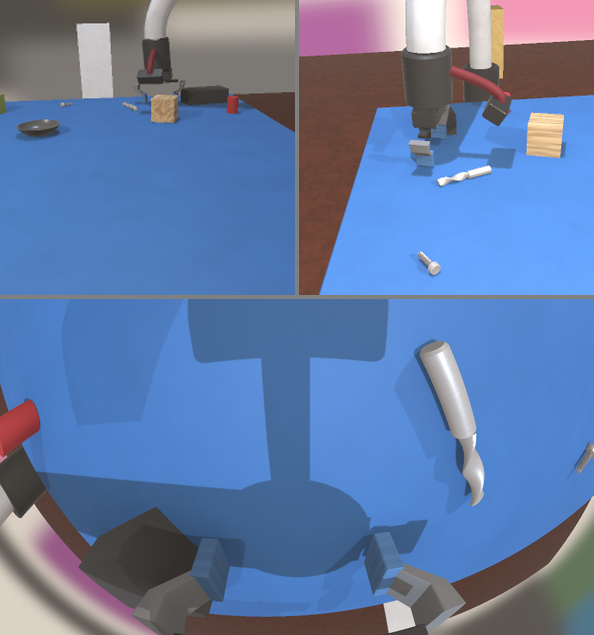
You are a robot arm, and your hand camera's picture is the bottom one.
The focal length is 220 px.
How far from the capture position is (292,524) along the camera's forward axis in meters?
0.101

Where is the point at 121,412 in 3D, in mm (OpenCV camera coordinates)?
(-75, -24, 72)

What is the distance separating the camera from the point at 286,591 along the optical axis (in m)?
0.140

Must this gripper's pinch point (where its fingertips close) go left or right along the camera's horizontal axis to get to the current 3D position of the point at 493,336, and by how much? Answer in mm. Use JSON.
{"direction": "right", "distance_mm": 74}

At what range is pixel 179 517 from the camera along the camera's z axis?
103 millimetres

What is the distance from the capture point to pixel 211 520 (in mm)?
103

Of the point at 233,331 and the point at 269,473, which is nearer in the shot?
the point at 233,331

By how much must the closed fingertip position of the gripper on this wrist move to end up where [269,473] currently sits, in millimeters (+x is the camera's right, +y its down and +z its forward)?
(-11, -41, -18)

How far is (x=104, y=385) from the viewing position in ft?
0.213

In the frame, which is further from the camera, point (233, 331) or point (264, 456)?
point (264, 456)

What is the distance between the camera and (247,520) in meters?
0.101

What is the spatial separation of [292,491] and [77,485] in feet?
0.497

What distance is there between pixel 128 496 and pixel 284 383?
10.6 cm

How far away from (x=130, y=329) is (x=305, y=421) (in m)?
0.077

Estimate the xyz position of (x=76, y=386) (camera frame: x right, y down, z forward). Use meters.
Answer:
(-0.107, -0.039, 0.063)

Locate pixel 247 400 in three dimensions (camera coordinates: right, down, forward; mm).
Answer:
(-17, -22, 70)

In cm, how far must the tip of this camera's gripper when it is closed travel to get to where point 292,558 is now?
1.6

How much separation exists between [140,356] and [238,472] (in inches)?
2.40

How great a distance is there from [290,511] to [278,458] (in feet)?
0.089

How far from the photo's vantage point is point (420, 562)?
0.396ft

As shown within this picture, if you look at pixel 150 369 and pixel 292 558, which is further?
pixel 292 558

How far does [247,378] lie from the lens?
0.217 feet

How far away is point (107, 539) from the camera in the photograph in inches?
4.19

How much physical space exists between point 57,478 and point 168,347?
0.505 ft
